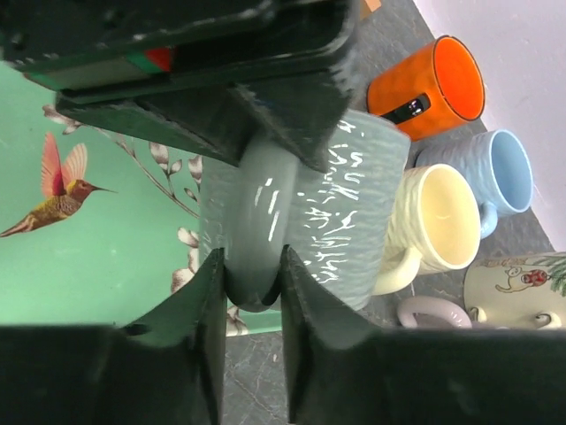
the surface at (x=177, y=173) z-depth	27 cm
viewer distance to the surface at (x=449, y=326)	33 cm
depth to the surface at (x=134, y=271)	24 cm
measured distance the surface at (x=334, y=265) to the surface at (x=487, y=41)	52 cm
